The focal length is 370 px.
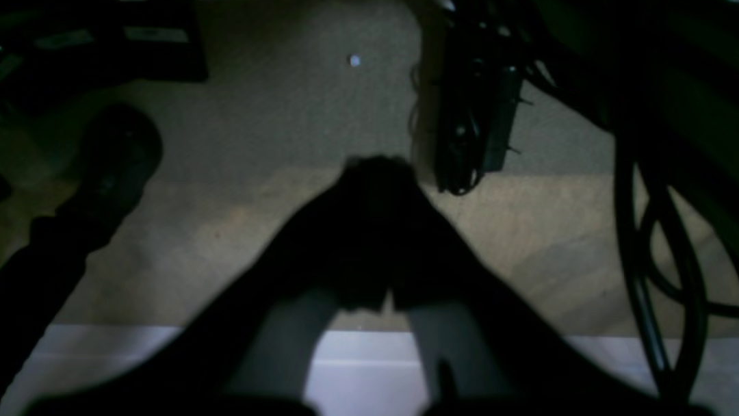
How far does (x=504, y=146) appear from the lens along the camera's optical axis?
625mm

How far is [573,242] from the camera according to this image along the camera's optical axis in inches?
34.36

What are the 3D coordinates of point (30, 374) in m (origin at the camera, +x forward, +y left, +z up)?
(1.052, 0.975, -0.479)

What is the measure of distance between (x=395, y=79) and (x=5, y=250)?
1.044 meters

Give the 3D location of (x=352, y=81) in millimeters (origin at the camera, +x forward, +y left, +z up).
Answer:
(618, 29, 212)

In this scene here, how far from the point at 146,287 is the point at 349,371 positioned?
61.5 cm

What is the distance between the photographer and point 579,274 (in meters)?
0.941

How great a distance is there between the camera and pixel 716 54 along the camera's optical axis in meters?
0.120

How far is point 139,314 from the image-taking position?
3.522 feet

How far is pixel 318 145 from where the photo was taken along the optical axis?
2.287 feet

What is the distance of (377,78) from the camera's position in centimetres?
61.6

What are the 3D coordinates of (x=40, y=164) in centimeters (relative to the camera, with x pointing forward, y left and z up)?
(74.2, 66.6, 8.8)

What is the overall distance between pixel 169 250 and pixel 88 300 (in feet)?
1.248

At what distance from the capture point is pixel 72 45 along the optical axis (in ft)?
1.841

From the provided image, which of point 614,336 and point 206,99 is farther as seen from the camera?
point 614,336

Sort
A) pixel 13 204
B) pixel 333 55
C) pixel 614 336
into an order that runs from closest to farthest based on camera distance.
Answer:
1. pixel 333 55
2. pixel 13 204
3. pixel 614 336

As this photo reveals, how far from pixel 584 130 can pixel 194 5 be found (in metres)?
0.698

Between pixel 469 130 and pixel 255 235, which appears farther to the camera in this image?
pixel 255 235

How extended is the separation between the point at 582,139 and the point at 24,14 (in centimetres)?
94.0

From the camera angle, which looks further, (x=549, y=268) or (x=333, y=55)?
(x=549, y=268)

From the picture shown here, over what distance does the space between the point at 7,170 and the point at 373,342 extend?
980 millimetres

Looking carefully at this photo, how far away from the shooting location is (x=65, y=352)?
3.568ft

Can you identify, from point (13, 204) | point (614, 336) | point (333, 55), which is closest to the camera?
point (333, 55)
